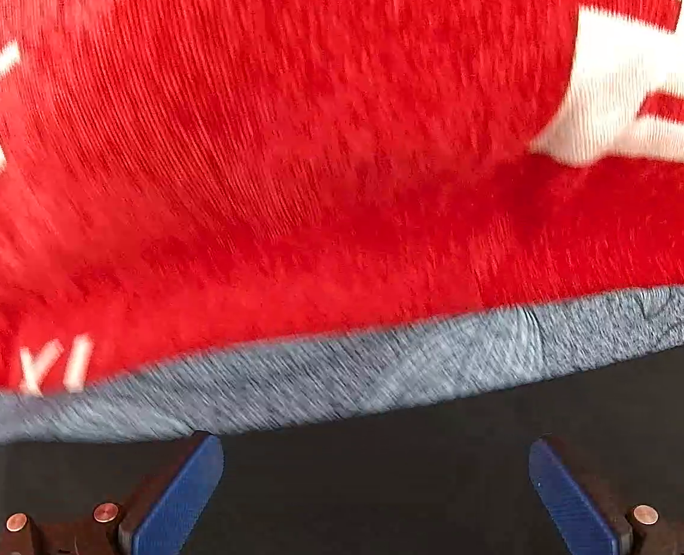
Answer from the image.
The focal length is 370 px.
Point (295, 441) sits 14.6 centimeters from the camera.
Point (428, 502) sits 13.2 centimeters from the camera.
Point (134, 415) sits 15.3 centimeters from the camera.
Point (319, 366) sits 16.0 centimeters from the camera.
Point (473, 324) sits 16.5 centimeters from the camera.
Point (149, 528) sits 6.0 centimeters from the camera.
